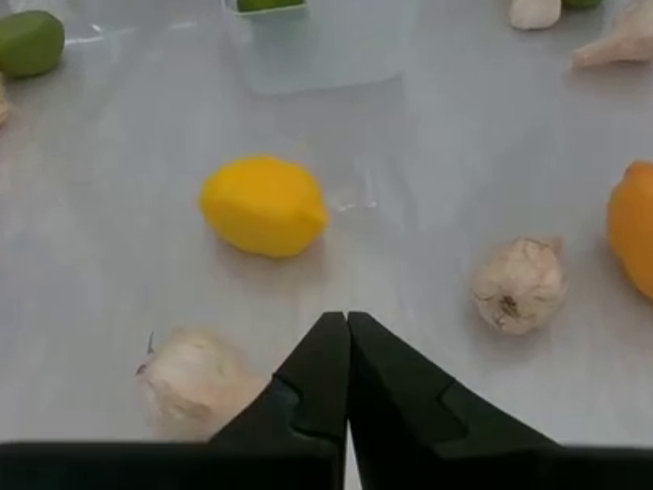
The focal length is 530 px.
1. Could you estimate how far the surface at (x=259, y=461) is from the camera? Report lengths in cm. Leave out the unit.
3.5
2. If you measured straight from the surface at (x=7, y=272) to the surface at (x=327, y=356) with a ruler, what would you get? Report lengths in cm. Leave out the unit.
26.7
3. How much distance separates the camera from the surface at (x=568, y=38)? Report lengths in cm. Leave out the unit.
39.2
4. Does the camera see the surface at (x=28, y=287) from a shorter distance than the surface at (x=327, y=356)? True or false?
false
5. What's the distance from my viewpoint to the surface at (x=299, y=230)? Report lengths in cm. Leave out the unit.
25.9
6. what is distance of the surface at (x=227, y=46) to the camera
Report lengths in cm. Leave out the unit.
40.5
